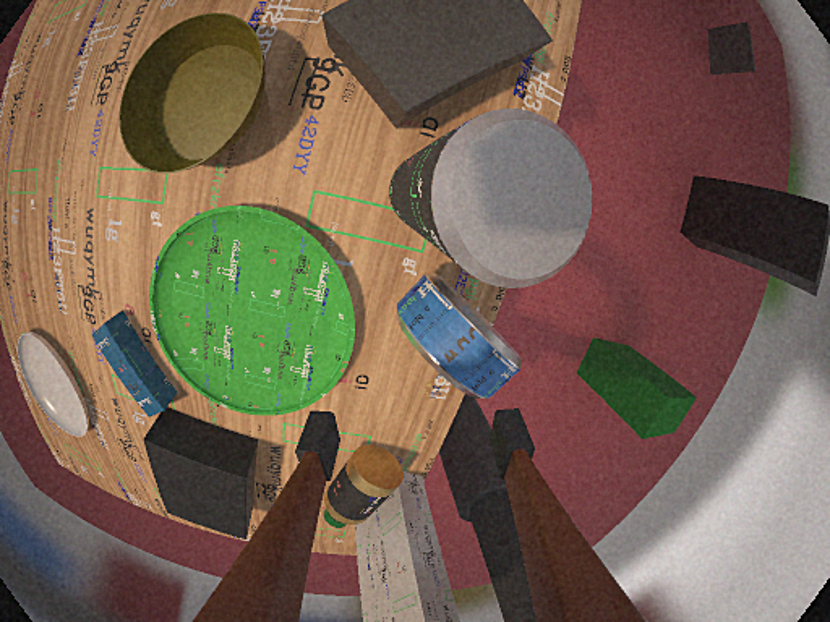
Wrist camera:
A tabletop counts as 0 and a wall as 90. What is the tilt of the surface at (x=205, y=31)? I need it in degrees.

74°

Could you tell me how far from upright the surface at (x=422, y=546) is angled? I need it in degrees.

0°

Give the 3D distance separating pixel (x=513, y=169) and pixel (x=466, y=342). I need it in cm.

9.6 centimeters

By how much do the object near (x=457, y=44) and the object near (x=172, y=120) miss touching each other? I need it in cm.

3.7 centimeters

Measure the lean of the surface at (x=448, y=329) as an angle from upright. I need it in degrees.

50°

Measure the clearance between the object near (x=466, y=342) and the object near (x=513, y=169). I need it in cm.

2.1 centimeters

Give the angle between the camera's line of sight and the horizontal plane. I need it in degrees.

66°

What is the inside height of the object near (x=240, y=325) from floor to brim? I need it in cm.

1.0 centimeters

